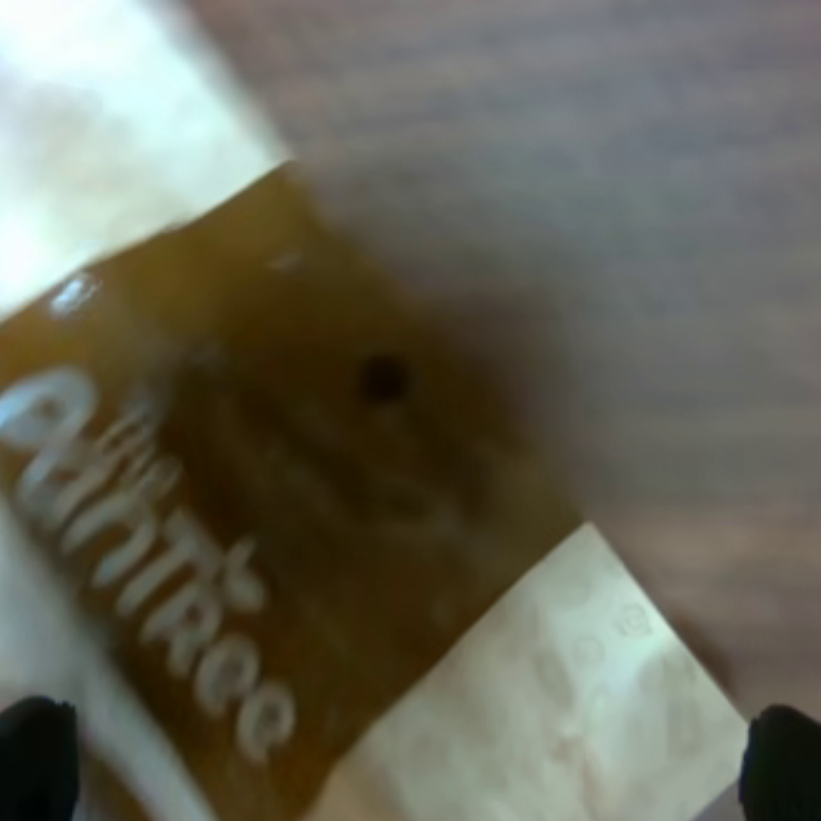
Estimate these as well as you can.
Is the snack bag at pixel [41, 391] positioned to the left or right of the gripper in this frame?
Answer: left
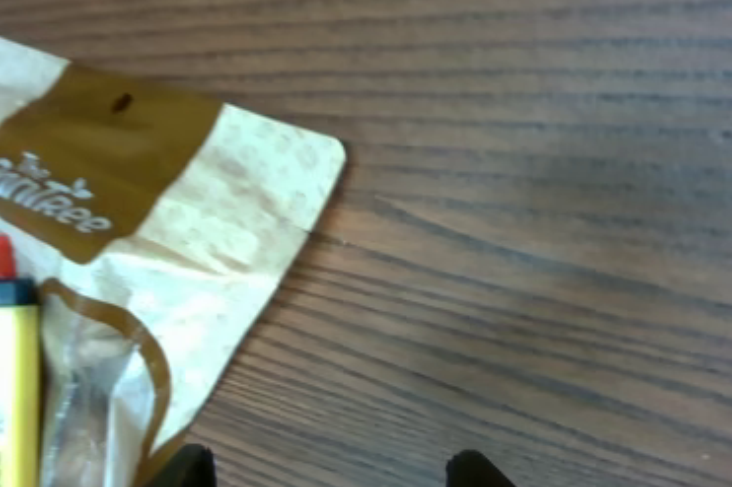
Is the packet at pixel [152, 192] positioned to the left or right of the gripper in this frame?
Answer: left
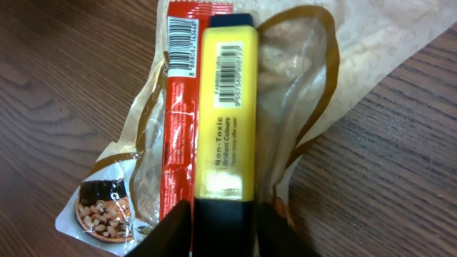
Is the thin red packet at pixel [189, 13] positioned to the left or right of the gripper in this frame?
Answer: left
